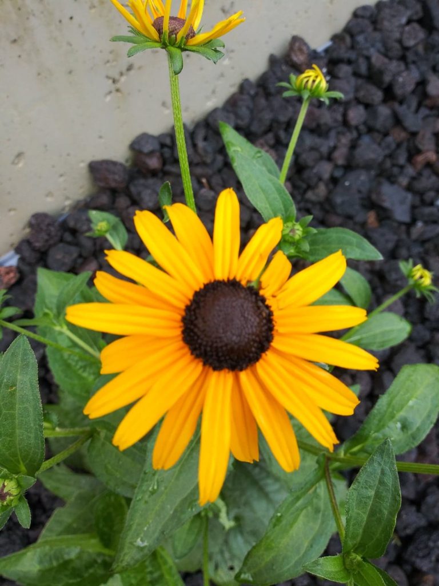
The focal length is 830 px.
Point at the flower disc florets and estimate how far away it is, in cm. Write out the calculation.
Location: (227, 325)
Edge pixels: (191, 301), (267, 349)
Apparent span = √((267 − 191)² + (349 − 301)²) = 90 px
Physical span ≈ 2.0 cm
Depth = focal length × physical span ÷ apparent span = 830 × 2.0 ÷ 90 = 18.4 cm
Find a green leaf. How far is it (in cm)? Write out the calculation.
Location: (159, 507)
Edge pixels: (117, 570), (196, 443)
Apparent span = √((196 − 117)² + (570 − 443)²) = 150 px
Physical span ≈ 3.6 cm
Depth = focal length × physical span ÷ apparent span = 830 × 3.6 ÷ 150 = 19.9 cm
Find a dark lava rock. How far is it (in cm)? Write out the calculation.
Location: (394, 201)
Edge pixels: (376, 185), (411, 217)
Apparent span = √((411 − 376)² + (217 − 185)²) = 47 px
Physical span ≈ 1.9 cm
Depth = focal length × physical span ÷ apparent span = 830 × 1.9 ÷ 47 = 33.6 cm
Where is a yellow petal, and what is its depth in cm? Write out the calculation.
Location: (215, 435)
Edge pixels: (209, 501), (220, 370)
Apparent span = √((220 − 209)² + (501 − 370)²) = 131 px
Physical span ≈ 2.7 cm
Depth = focal length × physical span ÷ apparent span = 830 × 2.7 ÷ 131 = 17.1 cm
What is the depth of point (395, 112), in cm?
34.5
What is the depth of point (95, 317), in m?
0.175
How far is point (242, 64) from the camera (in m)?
0.325
